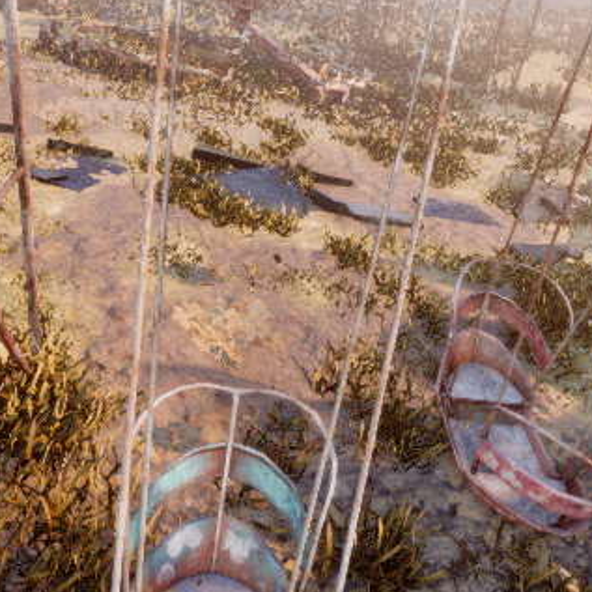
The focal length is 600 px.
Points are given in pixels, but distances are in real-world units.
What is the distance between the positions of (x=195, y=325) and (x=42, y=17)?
28011 millimetres

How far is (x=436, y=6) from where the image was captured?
265 centimetres

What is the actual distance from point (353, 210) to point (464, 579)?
738cm

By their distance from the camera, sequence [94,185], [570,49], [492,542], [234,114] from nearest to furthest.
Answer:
[492,542], [94,185], [234,114], [570,49]

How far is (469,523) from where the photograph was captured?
206 inches

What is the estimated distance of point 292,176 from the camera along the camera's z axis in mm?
11527

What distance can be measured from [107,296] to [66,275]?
2.24 ft

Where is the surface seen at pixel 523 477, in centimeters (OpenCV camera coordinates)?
(165, 127, 445)

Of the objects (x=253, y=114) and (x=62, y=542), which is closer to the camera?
(x=62, y=542)

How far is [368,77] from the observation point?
23.6 m

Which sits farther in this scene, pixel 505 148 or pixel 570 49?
pixel 570 49

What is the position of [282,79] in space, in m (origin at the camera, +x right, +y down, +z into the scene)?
(-0.46, -7.93, 20.84)

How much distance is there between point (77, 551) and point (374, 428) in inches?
96.7

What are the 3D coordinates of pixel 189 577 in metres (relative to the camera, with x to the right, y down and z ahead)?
(-0.64, 1.69, 3.97)

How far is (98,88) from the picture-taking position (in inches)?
602

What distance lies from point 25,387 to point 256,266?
4.23m

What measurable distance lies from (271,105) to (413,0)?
40.0 m

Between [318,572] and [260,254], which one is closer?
[318,572]

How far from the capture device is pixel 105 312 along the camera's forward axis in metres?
6.77

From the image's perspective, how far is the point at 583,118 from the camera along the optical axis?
2510 cm

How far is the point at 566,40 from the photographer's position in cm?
4260

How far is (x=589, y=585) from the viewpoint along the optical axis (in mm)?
4622

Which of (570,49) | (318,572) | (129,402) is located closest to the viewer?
(129,402)
